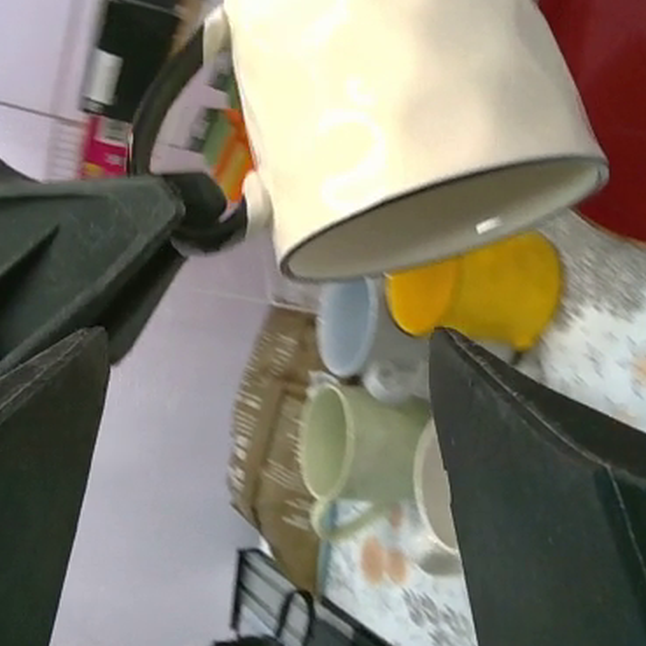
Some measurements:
Would the tool's pointing direction hit within 30 millimetres of the mug at column 419, row 130?
A. No B. Yes
-> A
Give the along-axis distance from the fingertip plane to the mug at column 419, row 130.
A. 40 millimetres B. 83 millimetres
-> A
